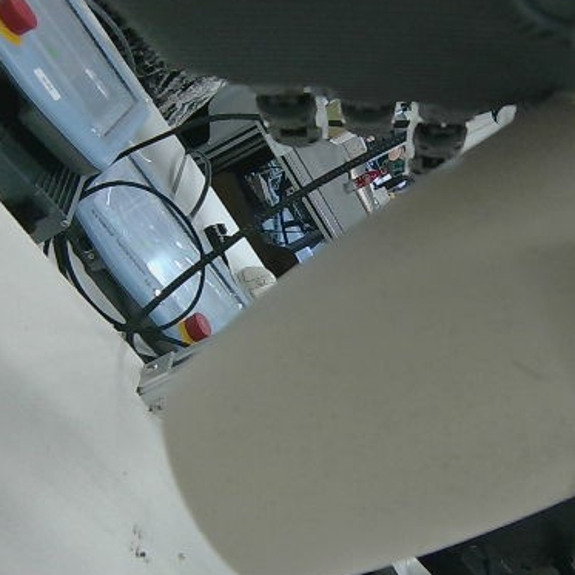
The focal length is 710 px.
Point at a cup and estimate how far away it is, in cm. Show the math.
Pixel: (412, 409)
Opposite edges: (348, 234), (475, 535)
Span in pixels = sqrt((475 - 348)^2 + (535 - 234)^2) = 327 px
True span: about 5.4 cm
Depth = focal length * true span / span in pixels = 710 * 5.4 / 327 = 11.7 cm
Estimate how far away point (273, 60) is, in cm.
8.6
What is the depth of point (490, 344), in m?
0.107
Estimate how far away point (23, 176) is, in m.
0.523
